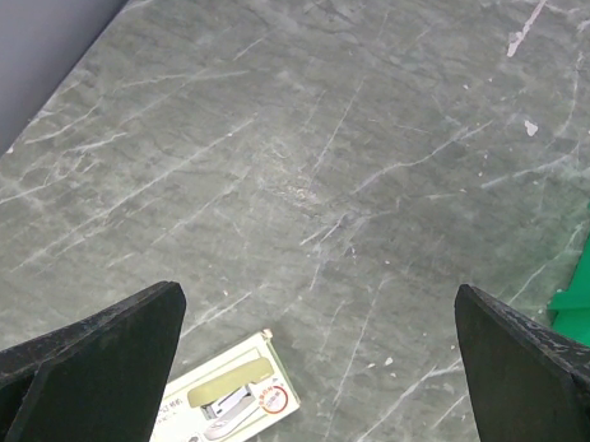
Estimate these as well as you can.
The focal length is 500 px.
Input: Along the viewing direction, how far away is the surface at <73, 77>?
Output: About 15.3 in
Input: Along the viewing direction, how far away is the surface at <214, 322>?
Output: About 13.9 in
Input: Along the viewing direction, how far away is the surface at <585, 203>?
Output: About 15.2 in
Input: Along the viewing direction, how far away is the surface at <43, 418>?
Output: About 3.4 in
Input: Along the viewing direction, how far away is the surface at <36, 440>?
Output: About 3.3 in
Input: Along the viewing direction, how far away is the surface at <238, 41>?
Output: About 15.8 in
